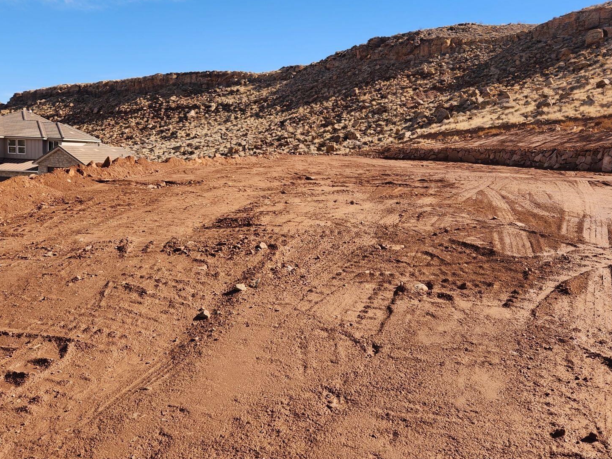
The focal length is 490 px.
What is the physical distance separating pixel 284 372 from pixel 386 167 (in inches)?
535

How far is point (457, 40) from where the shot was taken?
46683 mm

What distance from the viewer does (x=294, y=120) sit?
41036 millimetres

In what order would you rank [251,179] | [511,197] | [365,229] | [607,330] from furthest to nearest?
[251,179] → [511,197] → [365,229] → [607,330]

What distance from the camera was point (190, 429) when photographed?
3.81 metres

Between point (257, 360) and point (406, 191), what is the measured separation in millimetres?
8029

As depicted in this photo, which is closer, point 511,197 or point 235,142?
point 511,197

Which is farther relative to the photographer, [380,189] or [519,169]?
[519,169]

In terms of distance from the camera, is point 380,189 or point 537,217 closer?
point 537,217

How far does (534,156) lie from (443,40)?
108ft

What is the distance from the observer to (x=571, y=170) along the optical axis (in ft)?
54.5

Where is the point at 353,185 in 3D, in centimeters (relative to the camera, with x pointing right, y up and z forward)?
(125, 117, 1281)

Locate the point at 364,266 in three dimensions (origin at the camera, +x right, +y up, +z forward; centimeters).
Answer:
(81, -51, 684)

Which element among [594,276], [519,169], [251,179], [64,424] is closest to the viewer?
[64,424]

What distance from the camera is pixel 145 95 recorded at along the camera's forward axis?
64.1m

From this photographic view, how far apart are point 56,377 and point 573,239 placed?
7434 millimetres

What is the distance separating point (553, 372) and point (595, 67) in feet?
106

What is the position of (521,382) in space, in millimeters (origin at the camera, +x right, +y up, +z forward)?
(1862, -1315, 4297)

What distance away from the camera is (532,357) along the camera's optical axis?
4.64 meters

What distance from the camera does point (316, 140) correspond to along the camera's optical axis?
102 ft

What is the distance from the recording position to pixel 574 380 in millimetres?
4293

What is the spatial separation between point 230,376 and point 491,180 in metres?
11.0

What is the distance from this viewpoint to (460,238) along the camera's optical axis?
25.7 ft
